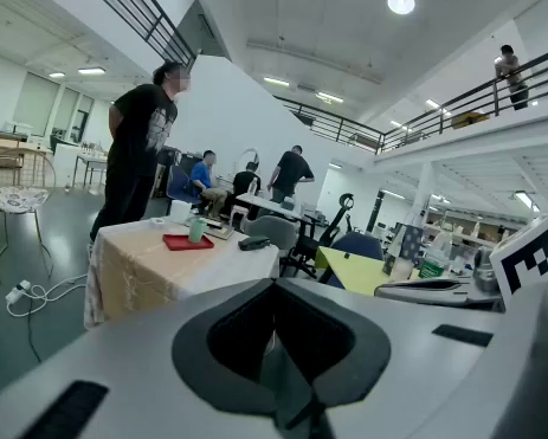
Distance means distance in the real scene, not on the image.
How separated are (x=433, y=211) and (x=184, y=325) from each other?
3.975 metres

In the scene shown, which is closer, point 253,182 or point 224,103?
point 253,182

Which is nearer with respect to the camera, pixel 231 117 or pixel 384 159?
pixel 231 117

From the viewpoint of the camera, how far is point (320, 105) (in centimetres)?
513.7

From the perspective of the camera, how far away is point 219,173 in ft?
11.615

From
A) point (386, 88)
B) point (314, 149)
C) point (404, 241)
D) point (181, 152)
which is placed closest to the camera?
point (404, 241)

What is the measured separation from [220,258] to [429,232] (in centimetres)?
379.2

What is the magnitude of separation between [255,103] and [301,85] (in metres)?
2.994

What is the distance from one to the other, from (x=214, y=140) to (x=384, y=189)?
5.517m

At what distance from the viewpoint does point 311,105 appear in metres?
5.024

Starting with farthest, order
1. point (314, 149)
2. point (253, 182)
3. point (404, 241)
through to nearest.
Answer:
point (314, 149)
point (253, 182)
point (404, 241)

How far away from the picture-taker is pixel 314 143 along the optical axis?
3623 mm

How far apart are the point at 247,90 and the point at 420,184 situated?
4.101 m

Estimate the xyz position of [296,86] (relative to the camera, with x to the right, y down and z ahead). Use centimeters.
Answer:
(80.4, -454.6, 510.5)

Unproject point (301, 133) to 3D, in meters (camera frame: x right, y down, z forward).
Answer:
(0.603, -1.869, 3.557)

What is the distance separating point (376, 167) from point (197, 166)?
501.3cm

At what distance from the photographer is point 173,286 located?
44.6 cm

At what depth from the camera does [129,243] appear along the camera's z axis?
51.8cm

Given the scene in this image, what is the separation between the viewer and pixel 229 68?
312.7cm

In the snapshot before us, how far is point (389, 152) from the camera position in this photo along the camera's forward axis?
4.175 meters

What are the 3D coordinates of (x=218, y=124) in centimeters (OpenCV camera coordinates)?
(-119.8, -200.1, 336.2)

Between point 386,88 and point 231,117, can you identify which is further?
point 386,88

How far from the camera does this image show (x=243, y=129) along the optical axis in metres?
3.434
